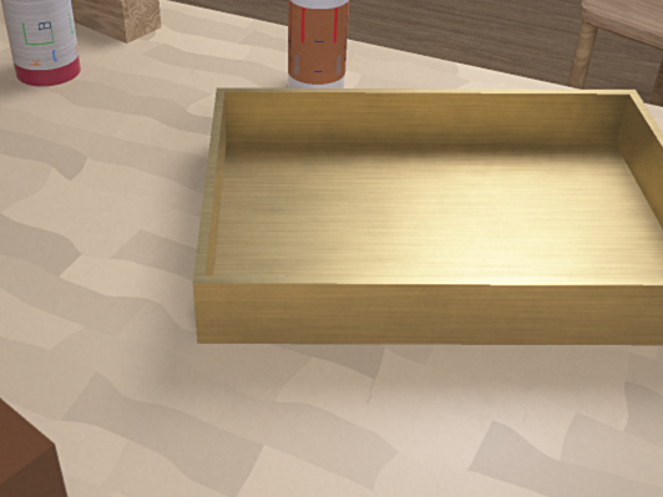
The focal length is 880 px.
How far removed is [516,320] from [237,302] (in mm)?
152

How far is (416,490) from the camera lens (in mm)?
419

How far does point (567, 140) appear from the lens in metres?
0.661

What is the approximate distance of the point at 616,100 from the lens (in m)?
0.642

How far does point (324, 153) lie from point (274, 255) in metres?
0.123

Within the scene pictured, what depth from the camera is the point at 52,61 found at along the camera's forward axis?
700 mm

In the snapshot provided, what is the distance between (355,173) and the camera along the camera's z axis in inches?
24.49

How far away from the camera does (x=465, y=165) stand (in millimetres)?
636

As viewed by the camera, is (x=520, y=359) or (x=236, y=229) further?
(x=236, y=229)

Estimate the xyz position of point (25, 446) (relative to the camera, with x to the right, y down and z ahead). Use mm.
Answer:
(-123, 80, 349)

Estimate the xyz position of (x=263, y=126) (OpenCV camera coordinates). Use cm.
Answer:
(-5.0, -8.9, 64.2)

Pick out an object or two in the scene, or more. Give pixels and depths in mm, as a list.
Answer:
- tray (456, 218): 585 mm
- block (112, 1): 760 mm

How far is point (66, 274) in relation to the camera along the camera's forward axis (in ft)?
1.738

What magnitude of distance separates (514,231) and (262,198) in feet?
0.547

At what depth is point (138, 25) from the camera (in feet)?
2.559

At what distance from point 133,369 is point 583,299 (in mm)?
244

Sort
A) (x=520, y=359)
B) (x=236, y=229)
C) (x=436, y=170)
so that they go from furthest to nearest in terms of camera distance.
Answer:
(x=436, y=170)
(x=236, y=229)
(x=520, y=359)
